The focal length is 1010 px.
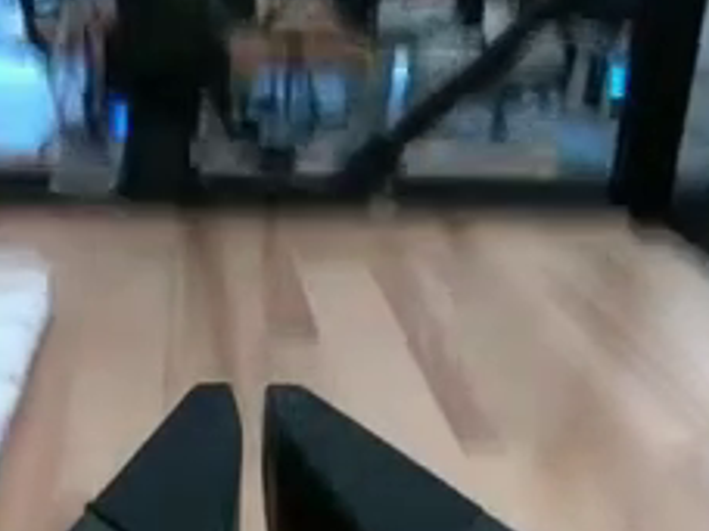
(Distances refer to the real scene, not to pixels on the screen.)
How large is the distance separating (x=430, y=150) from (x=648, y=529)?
49.9 centimetres

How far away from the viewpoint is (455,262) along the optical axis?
0.70 metres

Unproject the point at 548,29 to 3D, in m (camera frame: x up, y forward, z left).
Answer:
(0.178, 0.795, -0.141)

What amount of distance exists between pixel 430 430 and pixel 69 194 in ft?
1.29

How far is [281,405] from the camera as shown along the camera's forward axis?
98 mm

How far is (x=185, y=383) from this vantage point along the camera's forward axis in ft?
1.64

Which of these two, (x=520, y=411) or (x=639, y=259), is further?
(x=639, y=259)

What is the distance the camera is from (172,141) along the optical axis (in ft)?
2.41

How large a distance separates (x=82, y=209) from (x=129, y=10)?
22.6cm

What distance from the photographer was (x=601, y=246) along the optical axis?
0.75m

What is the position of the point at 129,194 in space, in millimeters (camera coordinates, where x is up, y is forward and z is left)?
(54, 750, 172)

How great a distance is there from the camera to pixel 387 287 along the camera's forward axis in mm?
648

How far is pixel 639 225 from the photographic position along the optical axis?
2.652 ft

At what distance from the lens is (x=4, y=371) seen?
0.47m

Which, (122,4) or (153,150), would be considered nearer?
(122,4)

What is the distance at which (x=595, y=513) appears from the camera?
1.424 ft

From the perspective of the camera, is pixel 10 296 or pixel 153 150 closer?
pixel 10 296

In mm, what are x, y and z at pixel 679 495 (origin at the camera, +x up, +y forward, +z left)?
(-97, 455, -133)

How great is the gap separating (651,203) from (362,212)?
233 millimetres

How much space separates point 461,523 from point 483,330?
1.728ft

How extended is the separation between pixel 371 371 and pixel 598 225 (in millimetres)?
329
